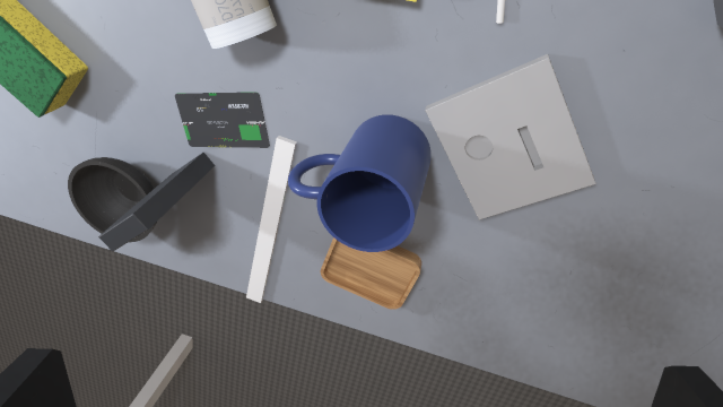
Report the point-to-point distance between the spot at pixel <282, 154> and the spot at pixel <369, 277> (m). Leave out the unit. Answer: 0.158
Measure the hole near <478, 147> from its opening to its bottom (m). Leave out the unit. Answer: 0.004
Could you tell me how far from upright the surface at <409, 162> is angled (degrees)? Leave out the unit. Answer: 0
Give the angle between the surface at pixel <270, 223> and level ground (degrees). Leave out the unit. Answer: 1
